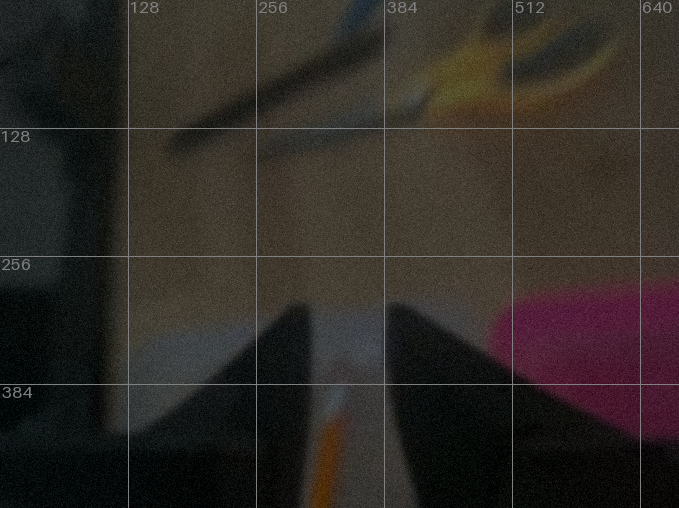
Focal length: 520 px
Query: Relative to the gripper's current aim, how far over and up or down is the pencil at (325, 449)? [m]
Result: left 0.000 m, then down 0.086 m
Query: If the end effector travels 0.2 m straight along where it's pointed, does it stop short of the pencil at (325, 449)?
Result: no
